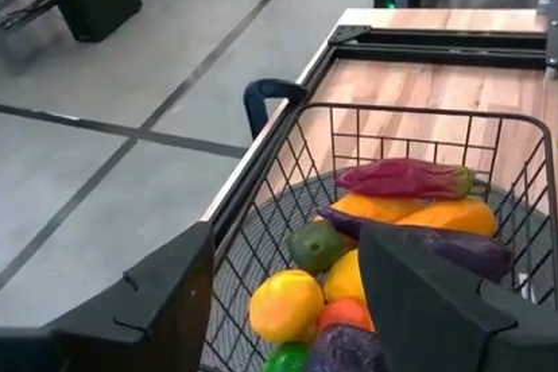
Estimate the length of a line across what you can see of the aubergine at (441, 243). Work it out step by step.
Actual span: about 16.2 cm
Endpoints: (322, 207), (511, 265)
Apparent span = sqrt((511 - 322)^2 + (265 - 207)^2) = 198 px
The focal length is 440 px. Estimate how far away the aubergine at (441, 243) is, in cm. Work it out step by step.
Depth = focal length * actual span / apparent span = 440 * 16.2 / 198 = 36.0 cm
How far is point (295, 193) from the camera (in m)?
0.526
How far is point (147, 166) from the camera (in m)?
2.023
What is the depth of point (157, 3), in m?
3.564
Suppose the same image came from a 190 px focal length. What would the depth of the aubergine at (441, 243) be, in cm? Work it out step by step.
Depth = focal length * actual span / apparent span = 190 * 16.2 / 198 = 15.5 cm
